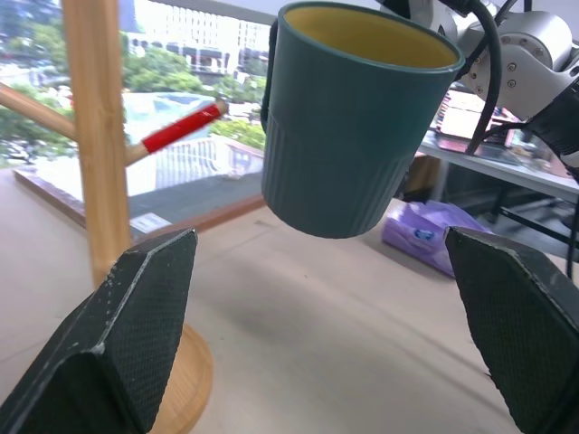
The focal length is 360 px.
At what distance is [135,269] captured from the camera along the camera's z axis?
68 millimetres

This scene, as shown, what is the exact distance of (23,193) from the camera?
0.535 metres

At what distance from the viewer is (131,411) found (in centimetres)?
6.2

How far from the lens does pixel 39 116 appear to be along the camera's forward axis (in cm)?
17.2

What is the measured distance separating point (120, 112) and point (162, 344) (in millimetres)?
145

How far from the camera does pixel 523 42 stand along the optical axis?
0.799 ft

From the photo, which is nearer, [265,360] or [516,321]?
[516,321]

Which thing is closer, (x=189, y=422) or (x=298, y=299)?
(x=189, y=422)

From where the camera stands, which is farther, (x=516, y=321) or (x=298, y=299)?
(x=298, y=299)

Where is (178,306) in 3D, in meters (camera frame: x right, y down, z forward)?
(-0.026, 0.021, 0.084)

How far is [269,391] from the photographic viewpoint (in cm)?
27.9

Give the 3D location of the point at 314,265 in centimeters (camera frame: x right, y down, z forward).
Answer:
(3.2, 6.1, 46.5)

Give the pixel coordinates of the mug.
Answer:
[352, 127]

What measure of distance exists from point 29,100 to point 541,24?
0.315m

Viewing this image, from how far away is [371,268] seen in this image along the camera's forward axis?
484 mm

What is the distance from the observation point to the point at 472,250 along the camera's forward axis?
0.086 meters

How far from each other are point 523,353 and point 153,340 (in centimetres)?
7.1
